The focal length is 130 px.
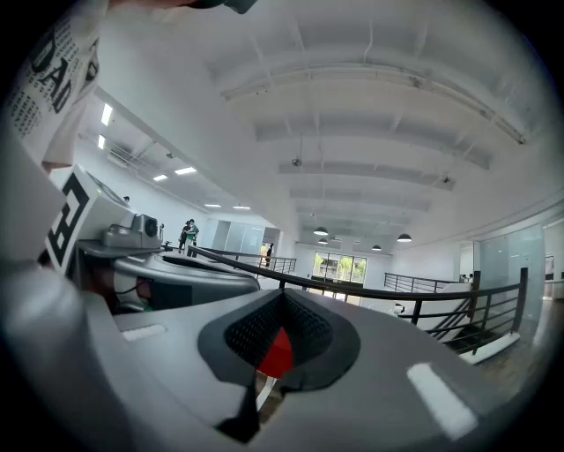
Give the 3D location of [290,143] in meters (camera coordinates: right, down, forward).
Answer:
(0.183, -2.004, 3.010)

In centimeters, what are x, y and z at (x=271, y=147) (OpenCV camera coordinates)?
(-29.7, -204.6, 328.0)

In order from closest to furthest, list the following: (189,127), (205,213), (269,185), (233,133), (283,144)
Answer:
(189,127) → (233,133) → (283,144) → (269,185) → (205,213)

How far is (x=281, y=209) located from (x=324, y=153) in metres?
2.679

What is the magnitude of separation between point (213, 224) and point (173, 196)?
2.704 metres

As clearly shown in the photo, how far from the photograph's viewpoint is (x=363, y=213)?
5656 mm

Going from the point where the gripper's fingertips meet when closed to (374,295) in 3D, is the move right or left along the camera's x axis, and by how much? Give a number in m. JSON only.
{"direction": "right", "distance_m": 0.837}

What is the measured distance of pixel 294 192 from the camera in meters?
5.443

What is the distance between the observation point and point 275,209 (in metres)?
4.744

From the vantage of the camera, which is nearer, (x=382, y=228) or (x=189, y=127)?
(x=189, y=127)

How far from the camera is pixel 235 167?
8.695ft

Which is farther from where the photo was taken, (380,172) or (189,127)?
(380,172)

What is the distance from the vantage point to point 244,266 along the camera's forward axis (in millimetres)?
1447

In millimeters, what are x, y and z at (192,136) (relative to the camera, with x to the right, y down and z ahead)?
(-1403, -1367, 1618)

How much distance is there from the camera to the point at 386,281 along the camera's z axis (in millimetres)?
6049

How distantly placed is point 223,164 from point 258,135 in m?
1.172

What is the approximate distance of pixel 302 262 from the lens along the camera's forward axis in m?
7.604

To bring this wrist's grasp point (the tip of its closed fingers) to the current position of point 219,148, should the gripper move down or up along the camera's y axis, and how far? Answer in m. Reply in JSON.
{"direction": "up", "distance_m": 1.451}

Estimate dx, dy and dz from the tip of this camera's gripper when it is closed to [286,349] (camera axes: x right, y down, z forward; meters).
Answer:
(0.028, 0.610, 0.453)

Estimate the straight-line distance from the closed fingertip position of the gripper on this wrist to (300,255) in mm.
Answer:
7934

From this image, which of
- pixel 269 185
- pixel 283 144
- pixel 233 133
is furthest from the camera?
pixel 269 185

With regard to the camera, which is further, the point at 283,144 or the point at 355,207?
the point at 355,207

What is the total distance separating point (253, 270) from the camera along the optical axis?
1396 mm

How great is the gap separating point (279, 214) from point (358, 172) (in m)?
3.105

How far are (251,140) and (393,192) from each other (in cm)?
474.0

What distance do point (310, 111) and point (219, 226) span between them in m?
6.875

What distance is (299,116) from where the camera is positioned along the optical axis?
2.213 metres
